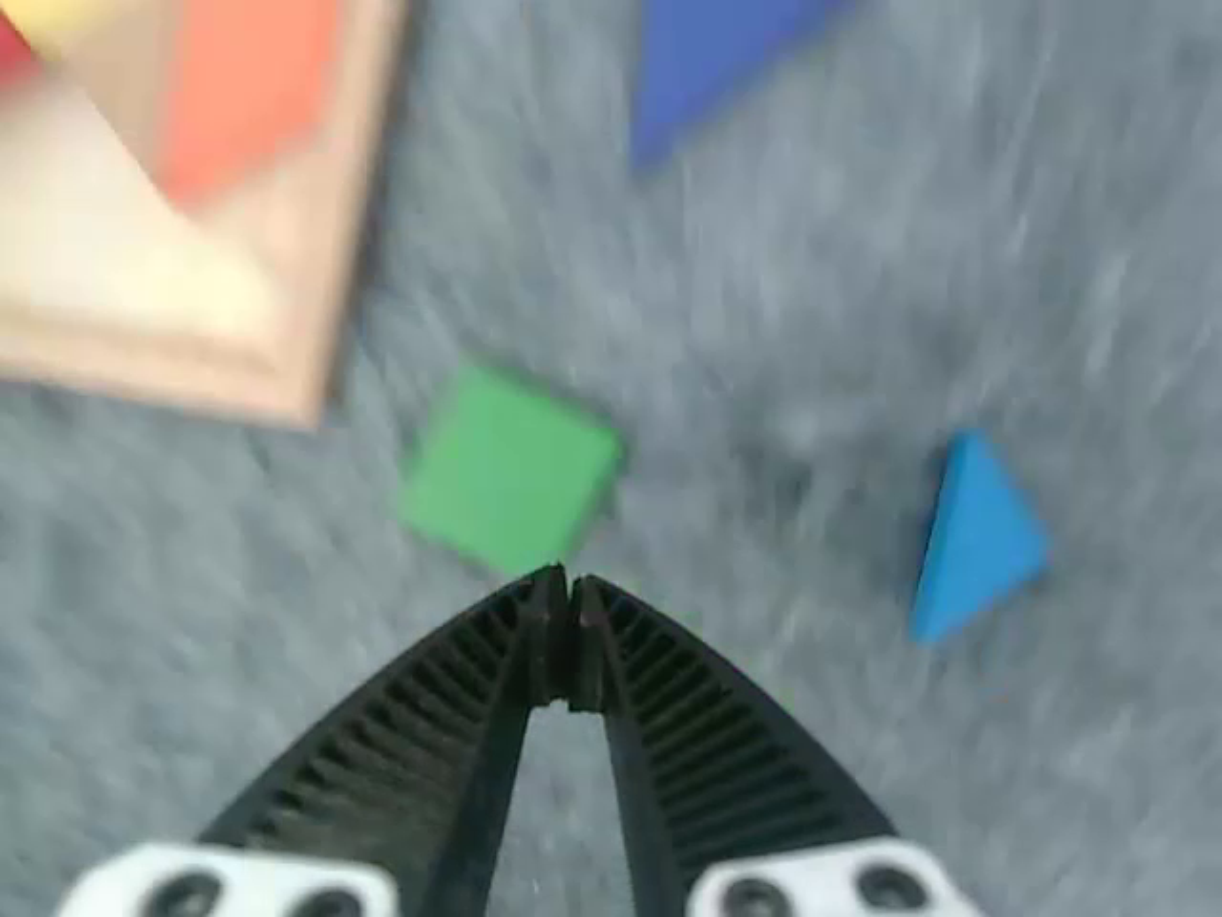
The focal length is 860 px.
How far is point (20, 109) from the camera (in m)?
0.163
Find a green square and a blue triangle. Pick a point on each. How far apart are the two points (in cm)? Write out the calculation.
Green square: pixel (512, 469), depth ≈ 17.2 cm
Blue triangle: pixel (974, 541), depth ≈ 18.2 cm
Offset across the image ≈ 9.7 cm
Depth offset = 18.2 − 17.2 = 1.0 cm
Straight-line distance = √(offset across the image² + depth offset²) = √(9.7² + 1.0²) = 9.8 cm
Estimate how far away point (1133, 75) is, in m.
0.185
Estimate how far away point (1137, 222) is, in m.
0.188
